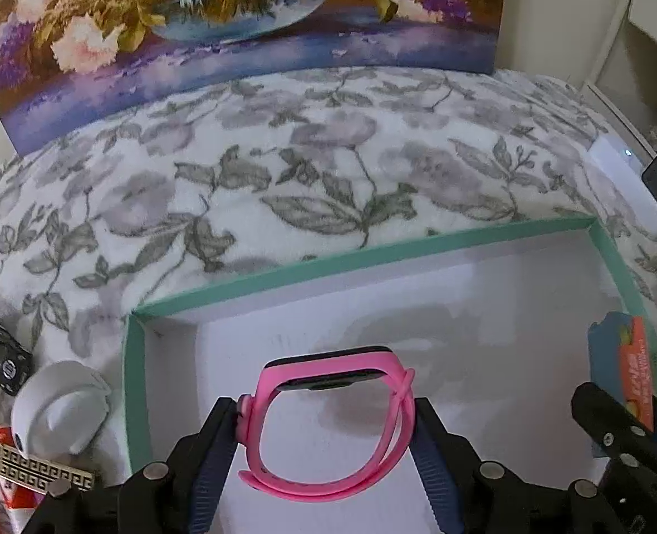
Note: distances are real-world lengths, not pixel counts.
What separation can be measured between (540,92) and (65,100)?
56.3 centimetres

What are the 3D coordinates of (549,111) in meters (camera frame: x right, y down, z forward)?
(0.255, -0.193, 0.310)

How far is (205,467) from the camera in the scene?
0.229 ft

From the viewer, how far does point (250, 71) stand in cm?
31.0

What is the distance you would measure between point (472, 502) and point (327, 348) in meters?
0.112

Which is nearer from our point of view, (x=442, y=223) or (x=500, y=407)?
(x=500, y=407)

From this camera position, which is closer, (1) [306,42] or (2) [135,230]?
(2) [135,230]

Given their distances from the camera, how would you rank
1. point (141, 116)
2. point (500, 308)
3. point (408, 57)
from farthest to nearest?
point (408, 57) → point (141, 116) → point (500, 308)

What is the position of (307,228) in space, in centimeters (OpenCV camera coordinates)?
(-1.2, -2.3, 20.5)

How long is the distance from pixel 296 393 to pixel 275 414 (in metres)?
0.014

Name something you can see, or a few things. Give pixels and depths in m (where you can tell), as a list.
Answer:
- pink watch (329, 424): 0.146 m
- patterned gold bar (36, 471)
- teal-rimmed box (366, 260): 0.168 m
- flower painting (233, 11)
- black toy car (1, 357)

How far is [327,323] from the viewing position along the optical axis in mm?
171

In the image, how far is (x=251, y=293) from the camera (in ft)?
0.534

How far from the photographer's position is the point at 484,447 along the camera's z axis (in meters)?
0.138

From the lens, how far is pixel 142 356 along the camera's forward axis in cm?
14.4

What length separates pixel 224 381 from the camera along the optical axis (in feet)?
0.510

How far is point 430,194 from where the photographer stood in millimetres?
222

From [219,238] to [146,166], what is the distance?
0.113 metres
